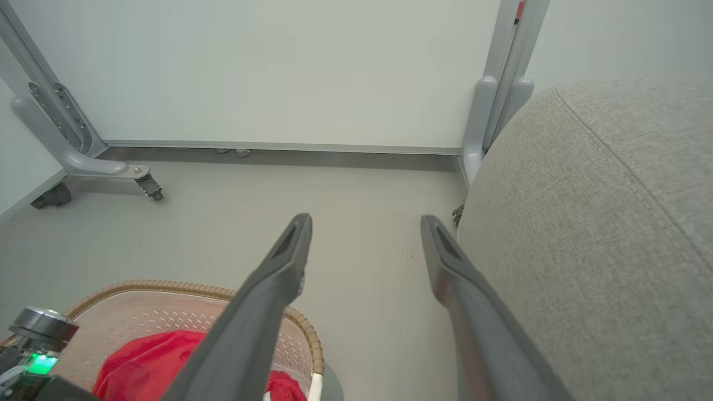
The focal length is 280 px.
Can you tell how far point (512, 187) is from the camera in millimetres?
231 millimetres.

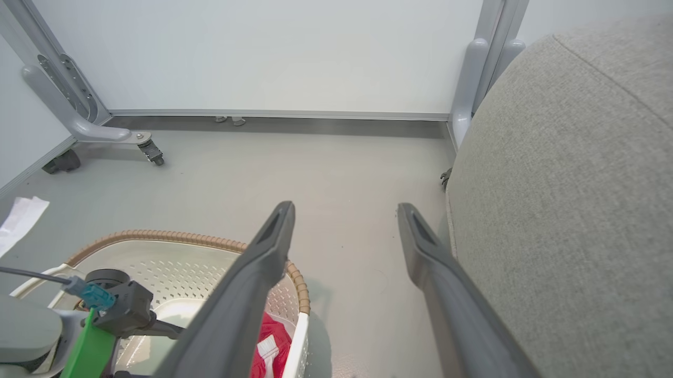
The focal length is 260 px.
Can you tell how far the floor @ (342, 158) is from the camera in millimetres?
616 millimetres.

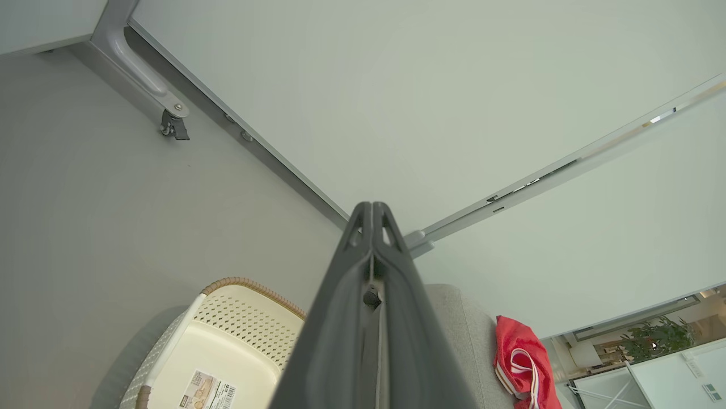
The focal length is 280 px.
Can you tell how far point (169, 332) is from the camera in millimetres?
344 millimetres.

